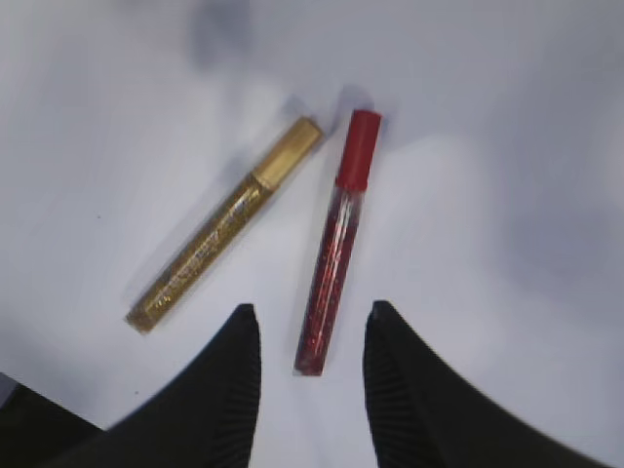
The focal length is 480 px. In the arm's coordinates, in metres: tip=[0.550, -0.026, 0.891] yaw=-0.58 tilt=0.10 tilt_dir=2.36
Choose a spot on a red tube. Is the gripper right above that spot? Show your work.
Red tube: pixel (336, 243)
Spot straight below the gripper: (326, 188)
Gap right in the picture ≈ 0.005 m
Gap up in the picture ≈ -0.019 m
Picture right, in the arm's axes = (cos(yaw), sin(yaw)) = (cos(-0.58), sin(-0.58)) = (0.836, -0.548)
Picture up, in the arm's axes = (-sin(yaw), cos(yaw)) = (0.548, 0.836)
Move = gap right × picture right + gap up × picture up = 0.005 × (0.836, -0.548) + (-0.019) × (0.548, 0.836) = (-0.006, -0.019) m
Target = tip + move = (0.550, -0.026) + (-0.006, -0.019) = (0.544, -0.045) m
Distance to move = √((-0.006)² + (-0.019)²) = 0.01992 m
Lined up (within 0.02 m)? 0.01992 < 0.02, so yes
